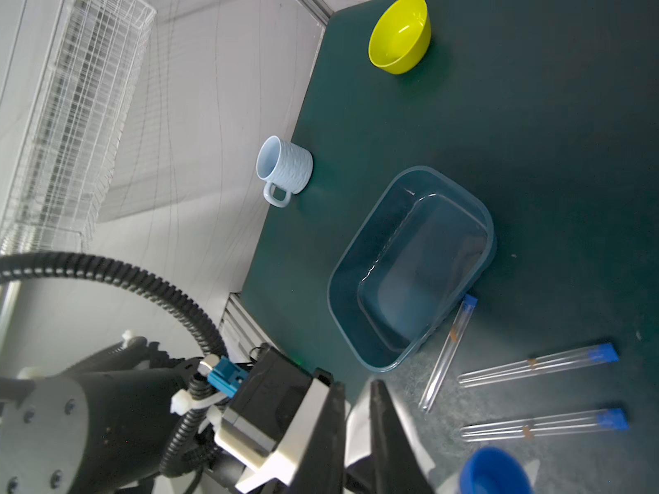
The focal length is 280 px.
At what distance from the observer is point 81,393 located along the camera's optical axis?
136 mm

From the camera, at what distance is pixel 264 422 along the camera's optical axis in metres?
0.111

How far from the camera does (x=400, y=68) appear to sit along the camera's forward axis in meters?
0.466

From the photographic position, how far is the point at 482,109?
0.375 m

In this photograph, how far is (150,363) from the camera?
0.190m

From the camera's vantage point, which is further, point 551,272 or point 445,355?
point 445,355

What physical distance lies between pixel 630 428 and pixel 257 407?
0.335m

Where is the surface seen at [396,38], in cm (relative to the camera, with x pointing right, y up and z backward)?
(12.6, 36.1, -49.7)

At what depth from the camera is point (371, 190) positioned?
494 millimetres

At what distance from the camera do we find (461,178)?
0.380 m

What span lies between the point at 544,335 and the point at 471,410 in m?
0.118

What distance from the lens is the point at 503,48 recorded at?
369 millimetres

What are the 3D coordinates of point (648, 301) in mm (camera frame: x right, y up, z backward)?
(297, -48, -234)

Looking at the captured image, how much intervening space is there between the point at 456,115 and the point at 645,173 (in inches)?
9.02

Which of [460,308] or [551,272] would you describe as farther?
[460,308]

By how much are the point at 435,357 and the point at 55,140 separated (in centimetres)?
66.2

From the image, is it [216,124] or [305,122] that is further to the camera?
[305,122]

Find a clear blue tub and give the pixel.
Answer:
(333, 291)
